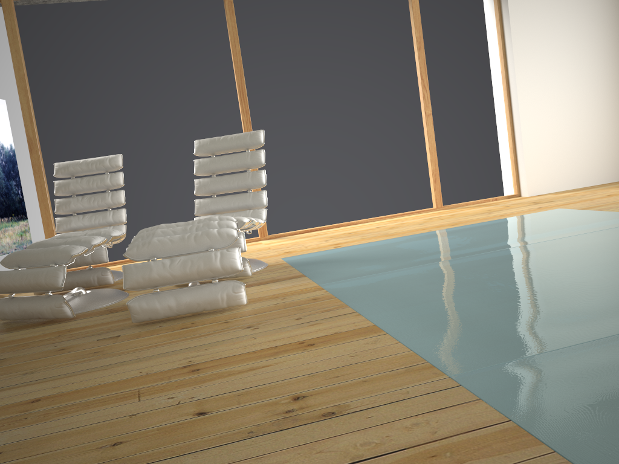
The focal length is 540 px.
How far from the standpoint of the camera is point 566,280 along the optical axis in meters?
2.32

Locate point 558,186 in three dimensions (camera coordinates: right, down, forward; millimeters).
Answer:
(2705, -314, 5812)

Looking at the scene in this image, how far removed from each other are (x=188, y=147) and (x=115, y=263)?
49.4 inches

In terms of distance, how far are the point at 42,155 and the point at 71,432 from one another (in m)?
3.79

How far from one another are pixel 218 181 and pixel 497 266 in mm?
2109

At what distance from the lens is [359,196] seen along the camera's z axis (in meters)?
5.43

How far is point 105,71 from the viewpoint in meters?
4.79

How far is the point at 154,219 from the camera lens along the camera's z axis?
4964 millimetres

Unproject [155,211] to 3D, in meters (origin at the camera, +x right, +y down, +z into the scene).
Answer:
(-1.43, -0.04, 4.96)

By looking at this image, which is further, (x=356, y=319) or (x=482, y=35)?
(x=482, y=35)

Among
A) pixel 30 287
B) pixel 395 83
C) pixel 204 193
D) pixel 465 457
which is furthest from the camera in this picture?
pixel 395 83

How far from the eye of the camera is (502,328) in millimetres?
1840

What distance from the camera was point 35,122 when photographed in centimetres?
468

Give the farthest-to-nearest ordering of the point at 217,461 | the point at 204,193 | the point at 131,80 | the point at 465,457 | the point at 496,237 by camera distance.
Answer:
the point at 131,80 → the point at 204,193 → the point at 496,237 → the point at 217,461 → the point at 465,457

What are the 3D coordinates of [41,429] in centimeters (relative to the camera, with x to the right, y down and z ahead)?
(-77, 62, 155)

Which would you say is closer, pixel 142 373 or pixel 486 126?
pixel 142 373

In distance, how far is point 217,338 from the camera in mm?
2198

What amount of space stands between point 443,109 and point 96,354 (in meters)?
4.42

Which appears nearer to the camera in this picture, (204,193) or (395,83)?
(204,193)

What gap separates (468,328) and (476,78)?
439cm

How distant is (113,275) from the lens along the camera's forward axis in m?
4.06

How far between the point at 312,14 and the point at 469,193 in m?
2.45

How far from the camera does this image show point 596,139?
19.3 feet
